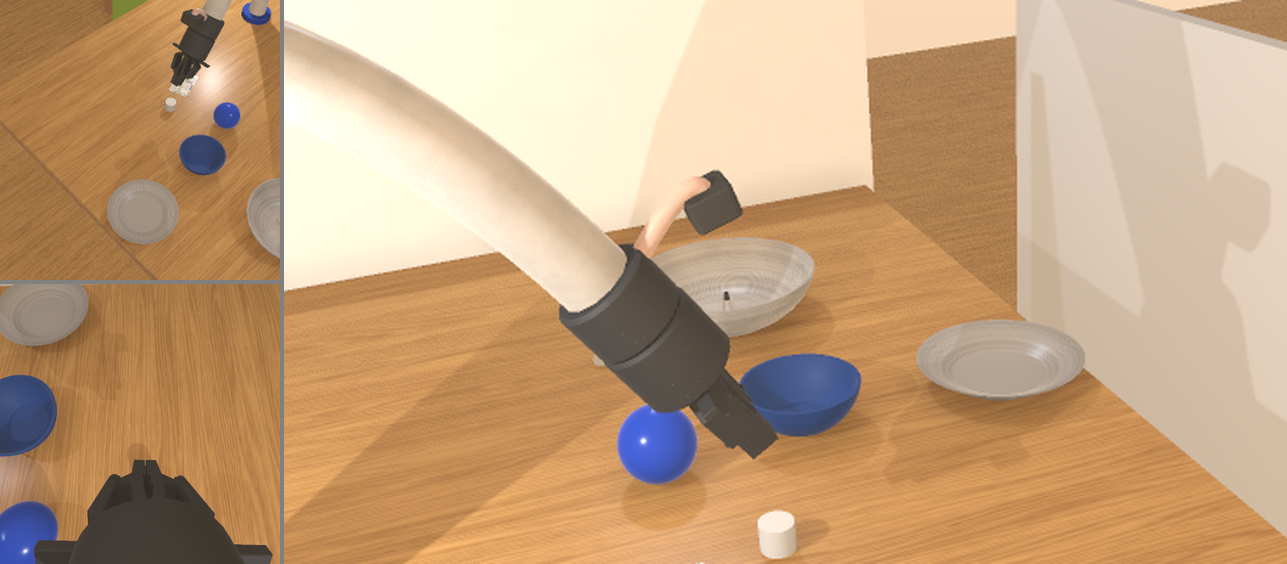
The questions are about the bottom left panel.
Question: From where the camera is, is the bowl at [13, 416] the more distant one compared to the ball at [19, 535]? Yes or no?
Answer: Yes.

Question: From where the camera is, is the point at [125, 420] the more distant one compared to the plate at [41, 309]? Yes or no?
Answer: No.

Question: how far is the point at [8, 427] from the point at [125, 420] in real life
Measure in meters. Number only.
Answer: 0.165

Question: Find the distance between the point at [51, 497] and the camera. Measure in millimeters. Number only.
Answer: 247

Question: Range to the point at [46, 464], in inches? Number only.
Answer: 10.2

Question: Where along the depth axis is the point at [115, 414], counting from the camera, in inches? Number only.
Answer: 11.2

